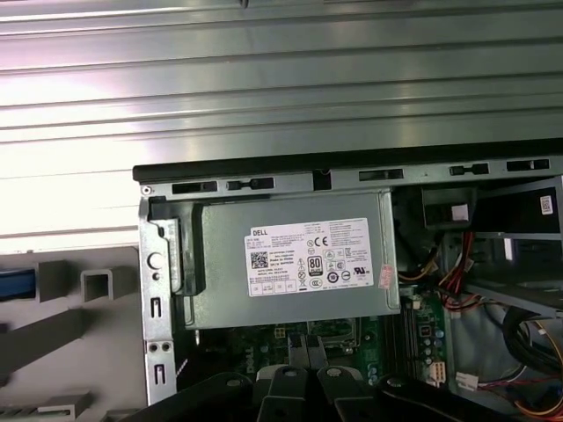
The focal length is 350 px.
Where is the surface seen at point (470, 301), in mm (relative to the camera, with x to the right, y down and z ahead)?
(188, 86, 344)

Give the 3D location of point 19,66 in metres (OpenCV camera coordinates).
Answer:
(-0.287, -0.164, 0.377)

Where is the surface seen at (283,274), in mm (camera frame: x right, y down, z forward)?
(1, 37, 216)

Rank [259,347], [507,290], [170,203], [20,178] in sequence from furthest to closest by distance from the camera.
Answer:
[20,178], [259,347], [507,290], [170,203]

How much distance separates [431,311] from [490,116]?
226 mm

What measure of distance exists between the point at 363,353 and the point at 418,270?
107 mm

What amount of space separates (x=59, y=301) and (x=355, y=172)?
33.8cm

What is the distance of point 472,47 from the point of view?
0.388 m

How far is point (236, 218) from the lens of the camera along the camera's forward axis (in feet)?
0.708

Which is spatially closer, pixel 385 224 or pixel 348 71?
pixel 385 224

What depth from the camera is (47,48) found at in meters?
0.379

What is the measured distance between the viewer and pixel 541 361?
12.46 inches

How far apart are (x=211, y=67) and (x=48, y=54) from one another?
18.0cm

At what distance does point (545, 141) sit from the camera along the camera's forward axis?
0.212 metres

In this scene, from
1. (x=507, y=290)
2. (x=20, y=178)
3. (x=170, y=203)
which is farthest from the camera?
(x=20, y=178)

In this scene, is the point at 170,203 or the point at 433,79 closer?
the point at 170,203

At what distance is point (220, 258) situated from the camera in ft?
0.705

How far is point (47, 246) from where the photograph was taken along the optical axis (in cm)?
37.0

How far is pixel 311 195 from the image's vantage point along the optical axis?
0.216 m

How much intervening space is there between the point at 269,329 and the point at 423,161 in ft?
0.737

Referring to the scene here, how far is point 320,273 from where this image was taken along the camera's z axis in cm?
21.6

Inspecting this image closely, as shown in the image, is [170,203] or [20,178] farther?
[20,178]

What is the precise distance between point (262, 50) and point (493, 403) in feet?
1.485
